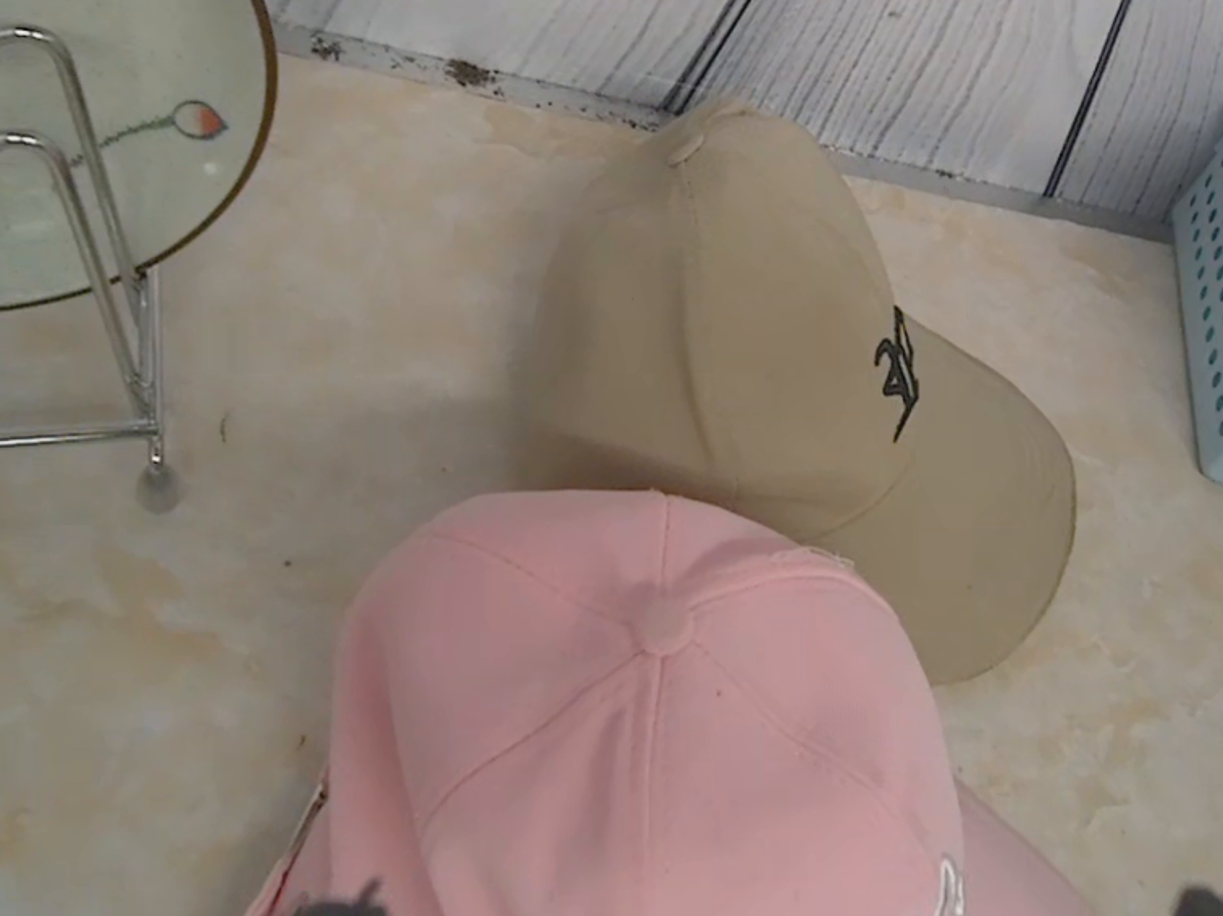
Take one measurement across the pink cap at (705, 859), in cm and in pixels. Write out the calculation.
Physical size ≈ 24.8 cm
Endpoints: (285, 859), (1041, 859)
Size in the image = 1041 - 285 = 756 px
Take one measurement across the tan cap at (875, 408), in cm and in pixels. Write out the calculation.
Physical size ≈ 23.3 cm
Endpoints: (557, 251), (1073, 506)
Size in the image = √((1073 - 557)² + (506 - 251)²) = 576 px
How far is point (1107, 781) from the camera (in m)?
0.419
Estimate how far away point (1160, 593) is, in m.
0.482
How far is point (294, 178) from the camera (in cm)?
43.3
